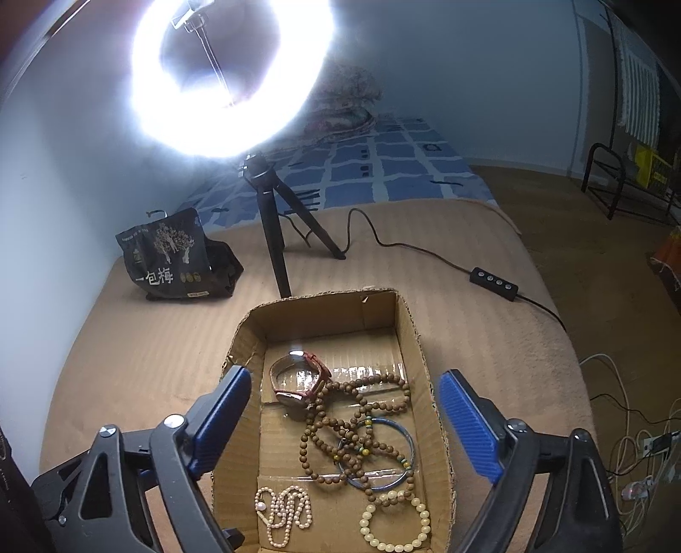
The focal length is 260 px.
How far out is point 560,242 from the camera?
0.814m

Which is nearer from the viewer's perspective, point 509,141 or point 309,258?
point 309,258

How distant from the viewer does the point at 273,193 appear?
30.3 centimetres

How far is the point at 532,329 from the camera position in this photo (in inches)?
10.30

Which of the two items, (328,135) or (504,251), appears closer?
(504,251)

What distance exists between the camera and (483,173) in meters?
1.282

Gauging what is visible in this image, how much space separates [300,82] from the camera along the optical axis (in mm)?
179

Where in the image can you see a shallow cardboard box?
(425, 362)

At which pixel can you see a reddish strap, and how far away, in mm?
(300, 378), 270 mm

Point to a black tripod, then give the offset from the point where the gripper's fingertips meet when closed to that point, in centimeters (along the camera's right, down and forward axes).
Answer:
(276,229), offset (-8.7, -12.1, 19.5)

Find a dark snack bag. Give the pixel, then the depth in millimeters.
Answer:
(178, 260), 362 millimeters

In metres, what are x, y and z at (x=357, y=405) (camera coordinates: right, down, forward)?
(0.015, 0.109, 0.244)

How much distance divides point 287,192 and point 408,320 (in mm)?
221

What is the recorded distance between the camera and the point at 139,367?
1.051 ft

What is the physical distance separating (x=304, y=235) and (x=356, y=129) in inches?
28.13

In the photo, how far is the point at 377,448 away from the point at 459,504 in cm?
9.9

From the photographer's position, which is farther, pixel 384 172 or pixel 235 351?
pixel 384 172

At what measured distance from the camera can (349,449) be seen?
21.0 centimetres

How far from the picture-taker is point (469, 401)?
0.084m

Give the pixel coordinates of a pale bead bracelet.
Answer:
[395, 528]

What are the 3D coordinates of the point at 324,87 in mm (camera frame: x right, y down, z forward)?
(-70, -768, 740)

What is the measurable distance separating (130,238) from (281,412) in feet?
1.328

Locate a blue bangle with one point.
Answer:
[404,446]
